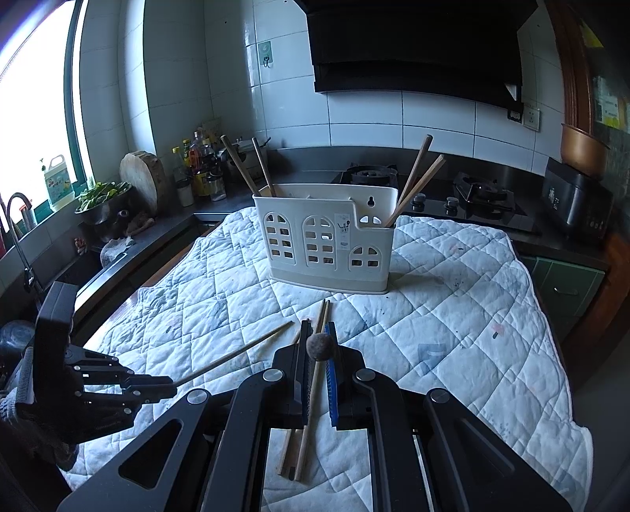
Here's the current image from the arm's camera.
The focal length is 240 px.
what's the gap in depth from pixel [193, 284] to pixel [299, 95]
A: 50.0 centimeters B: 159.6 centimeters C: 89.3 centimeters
A
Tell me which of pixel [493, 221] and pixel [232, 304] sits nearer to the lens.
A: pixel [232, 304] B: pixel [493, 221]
A
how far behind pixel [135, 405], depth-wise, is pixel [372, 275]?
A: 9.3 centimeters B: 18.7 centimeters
B
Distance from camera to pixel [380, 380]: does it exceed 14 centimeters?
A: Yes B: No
B
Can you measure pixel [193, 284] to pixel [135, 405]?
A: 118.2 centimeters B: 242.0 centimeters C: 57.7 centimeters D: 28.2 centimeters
D
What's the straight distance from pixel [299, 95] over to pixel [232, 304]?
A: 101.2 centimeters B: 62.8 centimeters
A
